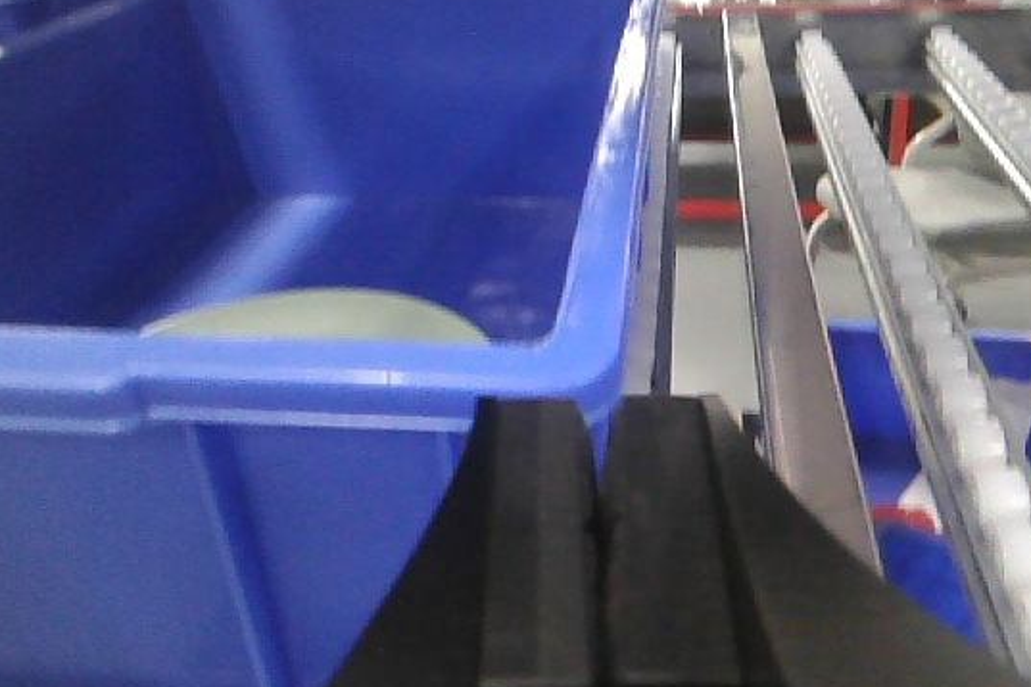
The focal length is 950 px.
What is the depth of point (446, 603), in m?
0.083
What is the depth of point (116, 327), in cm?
56.8
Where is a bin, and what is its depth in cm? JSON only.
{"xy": [273, 352], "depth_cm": 24.5}
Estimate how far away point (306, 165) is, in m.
0.719
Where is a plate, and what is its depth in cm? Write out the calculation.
Pixel: (310, 319)
Edge pixels: (191, 310), (464, 317)
Span in pixels = √((464 − 191)² + (317 − 310)²) = 273 px
True span ≈ 14.5 cm
Depth = focal length × true span / span in pixels = 950 × 14.5 / 273 = 50.5 cm
